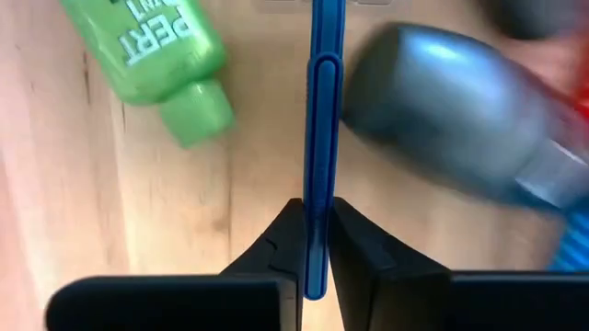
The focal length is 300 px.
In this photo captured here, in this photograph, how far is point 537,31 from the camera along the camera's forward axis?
10.4 cm

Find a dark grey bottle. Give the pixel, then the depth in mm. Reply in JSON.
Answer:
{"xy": [452, 119], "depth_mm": 86}

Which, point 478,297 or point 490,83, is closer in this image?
point 478,297

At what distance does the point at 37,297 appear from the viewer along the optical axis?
14.0cm

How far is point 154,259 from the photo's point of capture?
0.441ft

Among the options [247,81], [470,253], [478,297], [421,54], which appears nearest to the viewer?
[478,297]

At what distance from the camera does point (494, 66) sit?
0.088m

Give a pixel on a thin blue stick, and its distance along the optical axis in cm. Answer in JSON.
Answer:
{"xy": [320, 138], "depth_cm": 8.5}

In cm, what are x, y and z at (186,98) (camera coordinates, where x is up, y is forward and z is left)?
(2.1, 9.3, 3.3)

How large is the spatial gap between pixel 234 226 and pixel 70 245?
0.073 meters

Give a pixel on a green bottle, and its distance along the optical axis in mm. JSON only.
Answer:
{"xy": [161, 56], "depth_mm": 85}

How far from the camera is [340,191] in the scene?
128 millimetres

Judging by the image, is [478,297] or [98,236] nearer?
[478,297]

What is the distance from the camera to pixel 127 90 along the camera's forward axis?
0.087 m

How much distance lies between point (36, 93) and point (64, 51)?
0.020m

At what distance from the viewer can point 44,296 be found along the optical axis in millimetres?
140

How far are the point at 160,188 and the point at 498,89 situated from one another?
12.5 centimetres

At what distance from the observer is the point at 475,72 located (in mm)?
85

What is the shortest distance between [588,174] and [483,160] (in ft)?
0.114

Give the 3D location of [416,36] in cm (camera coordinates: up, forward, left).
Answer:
(3.7, 8.6, -3.6)
